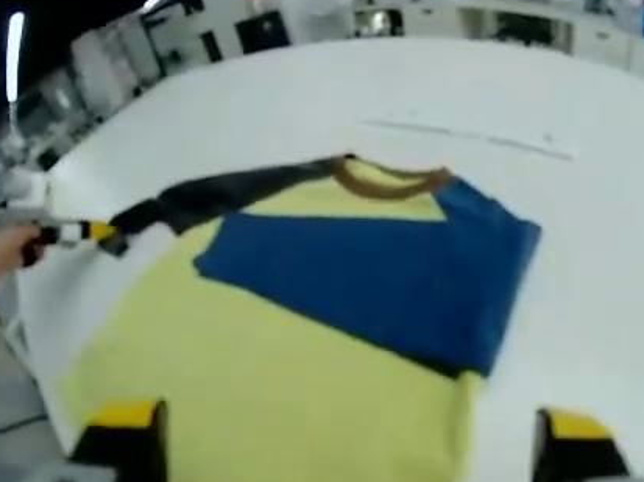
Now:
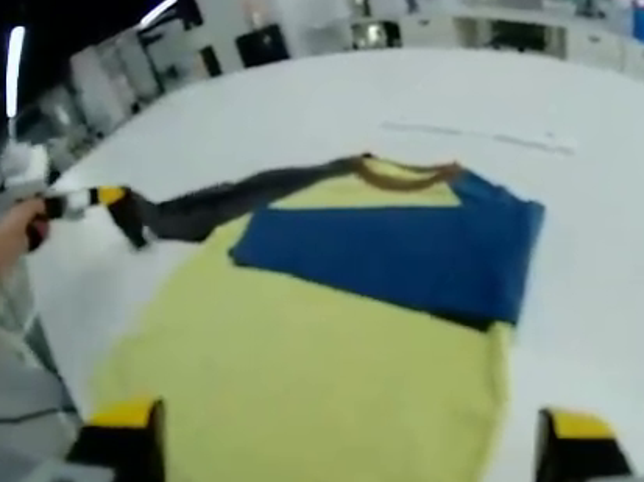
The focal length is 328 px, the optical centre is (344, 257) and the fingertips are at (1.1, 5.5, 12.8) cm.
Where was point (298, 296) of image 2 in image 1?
[258, 317]
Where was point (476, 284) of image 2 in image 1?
[450, 320]
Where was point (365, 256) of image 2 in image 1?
[333, 276]
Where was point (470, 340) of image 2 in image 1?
[435, 387]
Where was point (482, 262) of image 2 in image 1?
[460, 293]
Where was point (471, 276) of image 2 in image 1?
[446, 310]
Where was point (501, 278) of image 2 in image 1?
[479, 314]
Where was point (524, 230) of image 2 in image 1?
[514, 256]
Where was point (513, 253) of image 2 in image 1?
[497, 284]
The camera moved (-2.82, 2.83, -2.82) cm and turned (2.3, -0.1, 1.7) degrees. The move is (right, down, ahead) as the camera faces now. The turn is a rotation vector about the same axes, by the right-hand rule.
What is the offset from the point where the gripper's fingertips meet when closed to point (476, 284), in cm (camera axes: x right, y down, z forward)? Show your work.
In image 1: (450, 320)
Lens distortion: small
With the camera's turn undone = (450, 320) rotated by (-2.3, 0.1, -1.7) degrees = (454, 331)
Parallax in y = 331 − 284 = 47 px
Pixels from centre = 331 − 257 = 74 px
Depth = (focal length × move down − pixels from centre × move ahead) ÷ parallax = (328 × 2.83 − 74 × (-2.82)) ÷ 47 = (928.24 − (-208.68)) ÷ 47 = 1136.92 ÷ 47 = 24.2 cm
Right of the camera ≈ 10.4 cm
Down from the camera ≈ 2.1 cm
From the fingertips = (right, down, depth) − fingertips = (10.4, 2.1, 24.2) − (1.1, 5.5, 12.8) = (9.3, -3.4, 11.4) cm
Between the fingers? no
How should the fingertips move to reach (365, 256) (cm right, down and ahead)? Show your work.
In image 1: (333, 276)
Lens distortion: small
With the camera's turn undone = (333, 276) rotated by (-2.3, 0.1, -1.7) degrees = (334, 290)
Parallax in y = 290 − 256 = 34 px
Pixels from centre = 290 − 257 = 33 px
Depth = (focal length × move down − pixels from centre × move ahead) ÷ parallax = (328 × 2.83 − 33 × (-2.82)) ÷ 34 = (928.24 − (-93.06)) ÷ 34 = 1021.3 ÷ 34 = 30.0 cm
Right of the camera = (x − centre x) × depth ÷ focal length = (365 − 344) × 30.0 ÷ 328 = 1.9 cm
Down from the camera = (y − centre y) × depth ÷ focal length = (256 − 257) × 30.0 ÷ 328 = -0.1 cm
From the fingertips = (right, down, depth) − fingertips = (1.9, -0.1, 30.0) − (1.1, 5.5, 12.8) = (0.8, -5.6, 17.2) cm
Between the fingers? no
